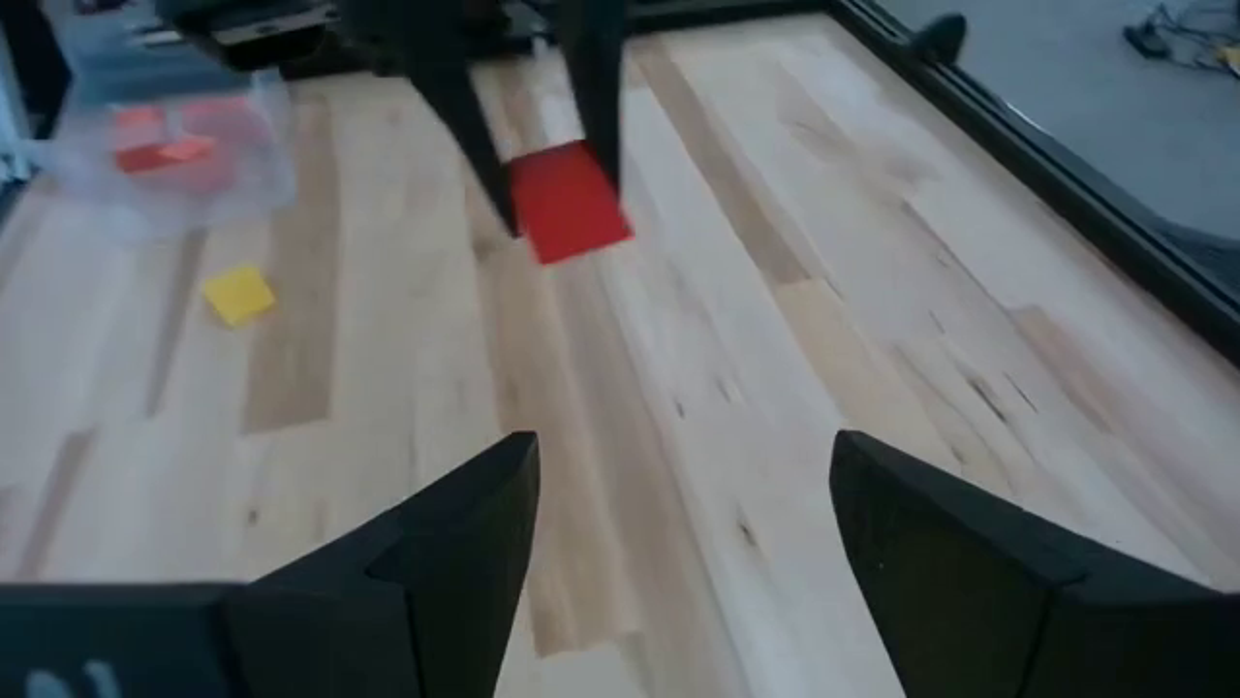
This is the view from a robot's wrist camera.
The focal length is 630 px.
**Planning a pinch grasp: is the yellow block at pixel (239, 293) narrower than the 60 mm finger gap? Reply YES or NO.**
YES

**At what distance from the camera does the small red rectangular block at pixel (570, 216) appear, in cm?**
Roughly 19.4 cm from the viewpoint.

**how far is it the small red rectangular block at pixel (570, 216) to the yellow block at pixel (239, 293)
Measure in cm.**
Around 29.2 cm, point to point.

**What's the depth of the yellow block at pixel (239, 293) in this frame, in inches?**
I'd say 15.1 in.

